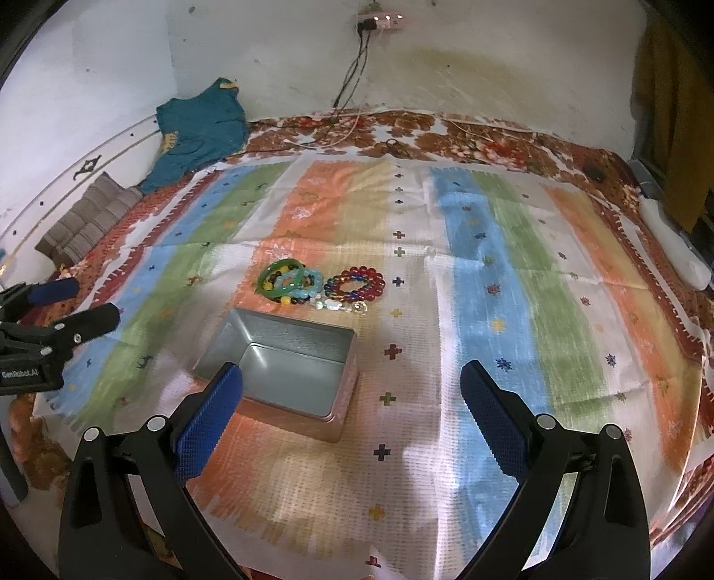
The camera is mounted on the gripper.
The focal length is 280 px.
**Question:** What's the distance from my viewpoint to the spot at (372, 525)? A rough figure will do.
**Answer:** 6 in

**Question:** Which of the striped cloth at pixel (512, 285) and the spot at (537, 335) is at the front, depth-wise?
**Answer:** the spot at (537, 335)

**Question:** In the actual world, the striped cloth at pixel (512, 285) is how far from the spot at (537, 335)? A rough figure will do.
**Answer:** 3 in

